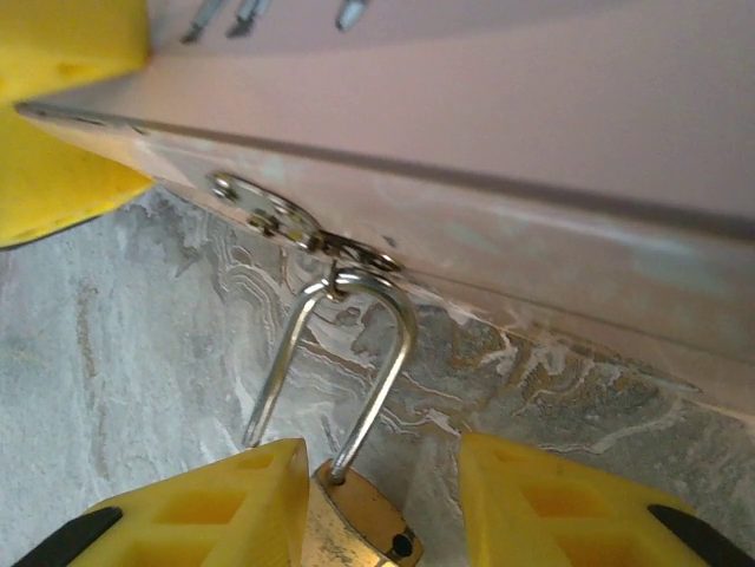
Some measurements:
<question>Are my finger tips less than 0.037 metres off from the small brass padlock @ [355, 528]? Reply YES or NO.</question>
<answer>YES</answer>
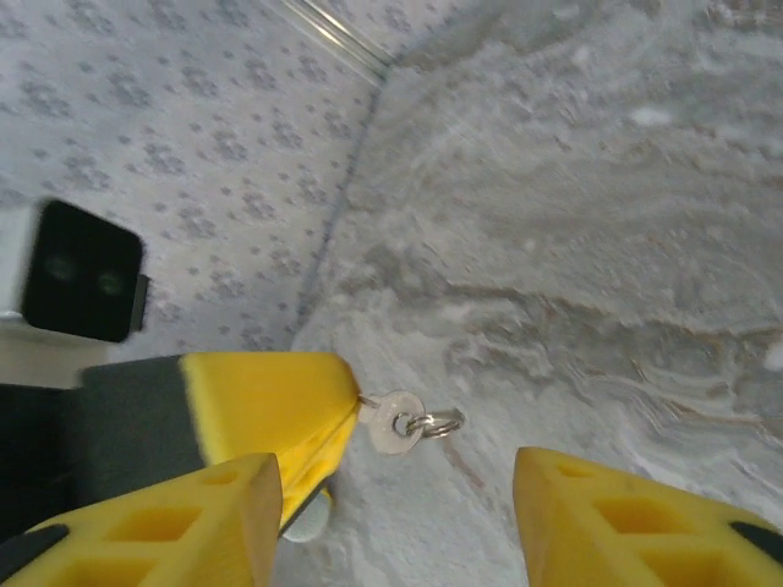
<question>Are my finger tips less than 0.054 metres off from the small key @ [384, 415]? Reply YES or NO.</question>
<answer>YES</answer>
